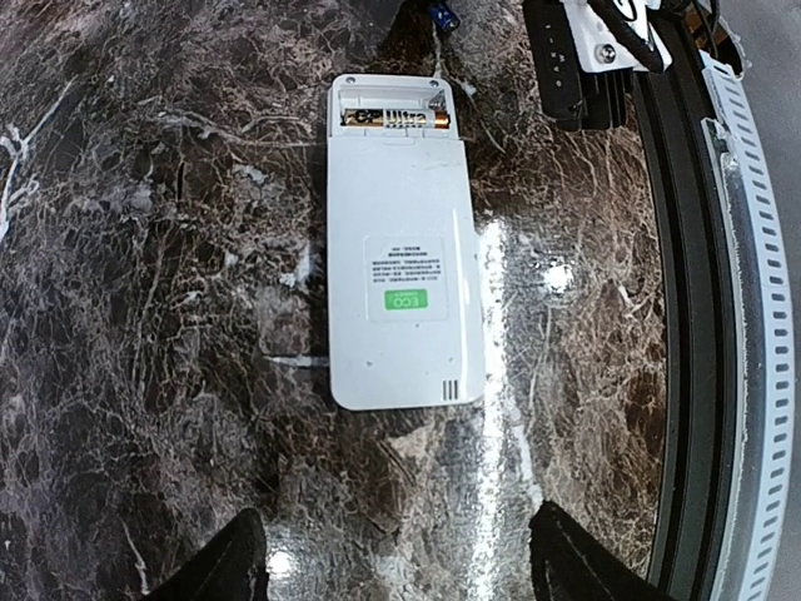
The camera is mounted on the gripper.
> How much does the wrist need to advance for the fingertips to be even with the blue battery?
16.6 cm
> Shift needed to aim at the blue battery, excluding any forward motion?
Right: 2.5 cm and up: 14.4 cm
